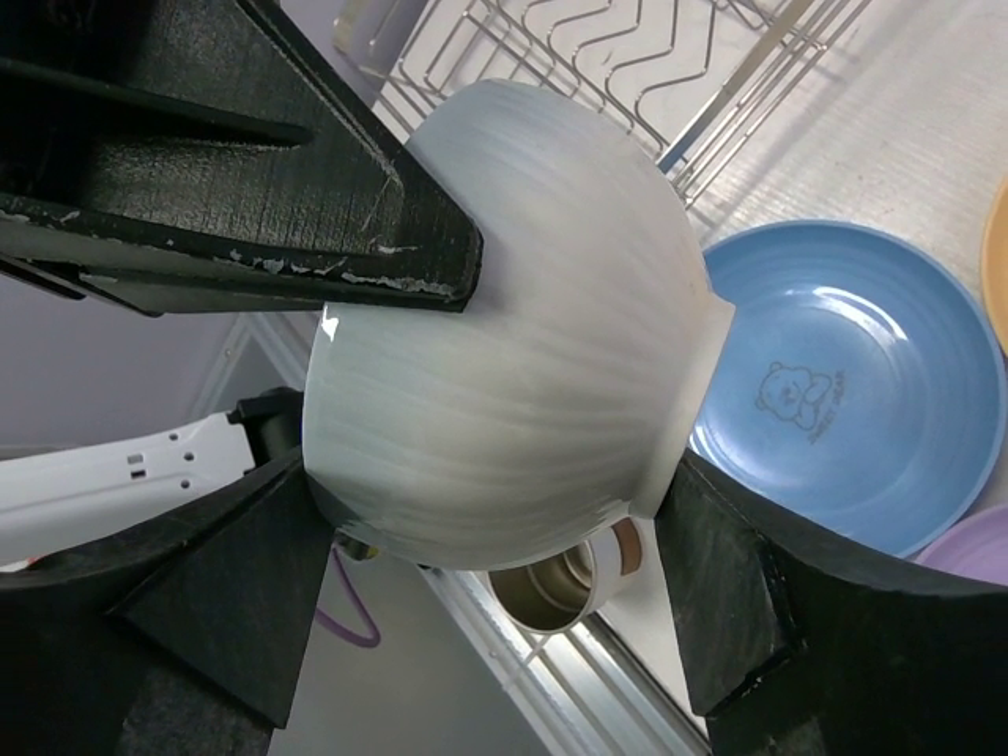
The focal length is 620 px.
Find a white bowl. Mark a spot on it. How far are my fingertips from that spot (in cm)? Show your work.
Where the fingertips would meet: at (493, 451), depth ≈ 14.9 cm
White bowl: at (504, 315), depth ≈ 10.3 cm
Forward = object depth − fingertip depth = 10.3 − 14.9 = -4.6 cm
Right of the fingertips ≈ 0.3 cm
Down from the fingertips ≈ -2.8 cm
Straight-line distance = √(forward² + right² + down²) = √((-4.6)² + 0.3² + (-2.8)²) = 5.4 cm
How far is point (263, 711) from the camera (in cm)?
10.4
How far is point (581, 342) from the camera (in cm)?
10.7
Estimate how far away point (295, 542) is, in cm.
11.7
